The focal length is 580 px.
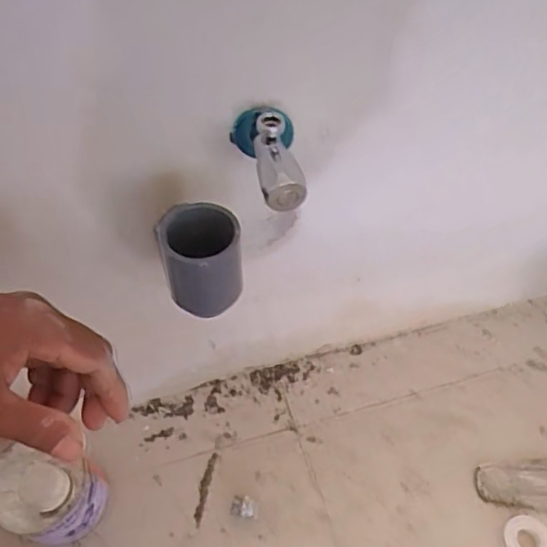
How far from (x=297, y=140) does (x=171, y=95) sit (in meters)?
0.125

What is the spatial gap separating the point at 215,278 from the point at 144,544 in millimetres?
379

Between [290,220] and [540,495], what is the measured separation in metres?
0.436

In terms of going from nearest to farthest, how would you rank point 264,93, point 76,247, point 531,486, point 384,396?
point 264,93 < point 76,247 < point 531,486 < point 384,396

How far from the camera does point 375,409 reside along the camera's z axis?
732 millimetres

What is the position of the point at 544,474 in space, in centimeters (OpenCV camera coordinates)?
(31.9, 23.8, 67.0)

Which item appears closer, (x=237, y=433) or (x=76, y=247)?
(x=76, y=247)

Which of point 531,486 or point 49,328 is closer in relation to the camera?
point 49,328

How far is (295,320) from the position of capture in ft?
2.275

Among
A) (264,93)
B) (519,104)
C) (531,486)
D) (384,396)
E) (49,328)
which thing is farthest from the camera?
(384,396)

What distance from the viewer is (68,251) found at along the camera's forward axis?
1.605 feet

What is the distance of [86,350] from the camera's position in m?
0.326

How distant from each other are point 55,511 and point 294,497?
25.8 centimetres

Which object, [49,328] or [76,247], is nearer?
[49,328]

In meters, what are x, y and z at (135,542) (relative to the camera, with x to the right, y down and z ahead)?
(-0.151, 0.295, 0.635)

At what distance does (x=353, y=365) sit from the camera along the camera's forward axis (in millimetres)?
773

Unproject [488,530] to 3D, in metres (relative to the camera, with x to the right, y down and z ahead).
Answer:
(0.241, 0.288, 0.638)

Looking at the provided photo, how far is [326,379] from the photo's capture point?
75.9cm

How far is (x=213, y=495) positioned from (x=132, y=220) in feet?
1.162

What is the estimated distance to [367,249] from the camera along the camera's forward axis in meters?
0.638

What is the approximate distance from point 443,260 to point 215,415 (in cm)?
33.9

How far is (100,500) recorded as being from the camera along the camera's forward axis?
644 mm

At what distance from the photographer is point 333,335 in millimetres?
755
